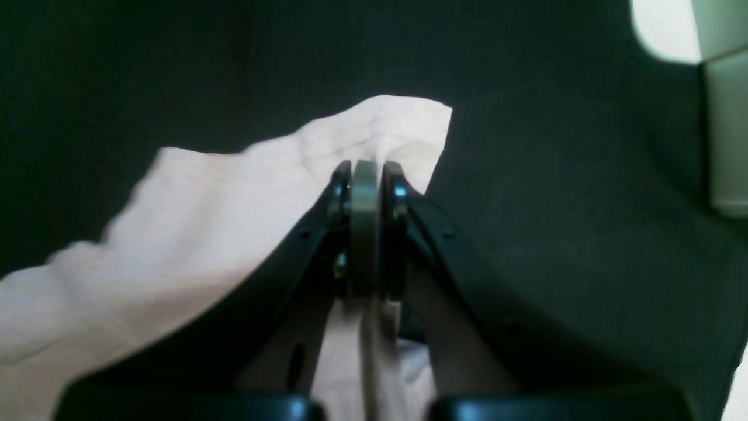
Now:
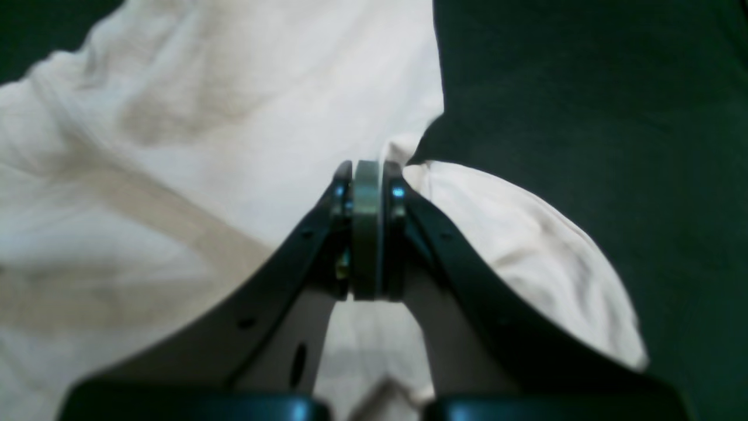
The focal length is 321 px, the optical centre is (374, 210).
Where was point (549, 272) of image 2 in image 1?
hidden
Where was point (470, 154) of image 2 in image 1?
hidden
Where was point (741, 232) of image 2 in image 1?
[649, 341]
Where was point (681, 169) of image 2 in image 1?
[597, 286]
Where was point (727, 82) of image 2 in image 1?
[641, 213]
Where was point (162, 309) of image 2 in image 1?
hidden
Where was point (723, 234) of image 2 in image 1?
[632, 342]
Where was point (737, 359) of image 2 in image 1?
out of view
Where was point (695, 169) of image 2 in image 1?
[609, 286]
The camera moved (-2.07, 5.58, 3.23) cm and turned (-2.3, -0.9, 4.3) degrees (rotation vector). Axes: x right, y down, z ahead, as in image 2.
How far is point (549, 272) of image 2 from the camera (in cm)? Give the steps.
Same point in image 1: hidden, so can't triangulate
Depth ~ 16.1 cm
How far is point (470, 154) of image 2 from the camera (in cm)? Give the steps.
Same point in image 1: hidden, so can't triangulate
Depth ~ 16.9 cm
